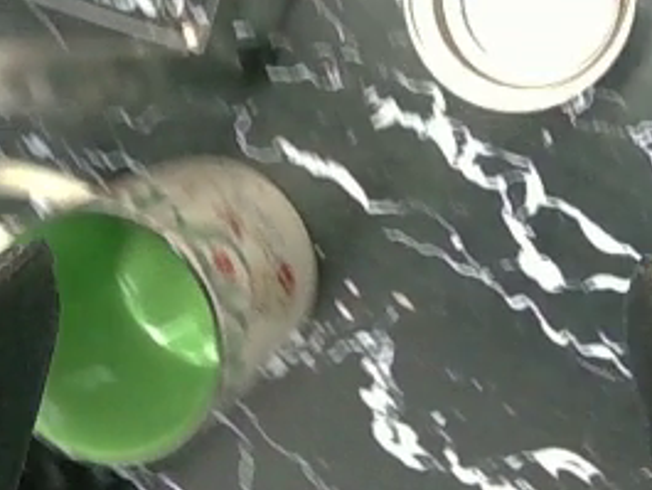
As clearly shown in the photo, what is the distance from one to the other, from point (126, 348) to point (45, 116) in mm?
124

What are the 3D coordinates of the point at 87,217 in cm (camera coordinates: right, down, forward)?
(-9.7, -1.2, 39.8)

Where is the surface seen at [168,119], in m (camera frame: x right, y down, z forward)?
(-0.074, -0.060, 0.454)

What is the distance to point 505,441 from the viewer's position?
0.441m

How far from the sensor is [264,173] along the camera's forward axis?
0.445 m

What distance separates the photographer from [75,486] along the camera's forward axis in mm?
491

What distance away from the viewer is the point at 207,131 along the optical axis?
17.70 inches

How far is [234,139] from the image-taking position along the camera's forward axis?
17.57 inches

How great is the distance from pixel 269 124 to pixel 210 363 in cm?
11.6

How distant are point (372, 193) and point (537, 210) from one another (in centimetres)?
7.3

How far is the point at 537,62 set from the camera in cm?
39.7

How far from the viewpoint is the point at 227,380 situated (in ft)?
1.182

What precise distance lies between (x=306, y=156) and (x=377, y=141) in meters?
0.034

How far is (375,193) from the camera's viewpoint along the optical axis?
0.432 m

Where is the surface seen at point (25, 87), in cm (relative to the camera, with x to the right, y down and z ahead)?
(-9.1, -4.8, 29.2)

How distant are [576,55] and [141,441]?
0.756 ft

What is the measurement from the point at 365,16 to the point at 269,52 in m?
0.048

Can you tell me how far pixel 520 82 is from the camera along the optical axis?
0.399 meters
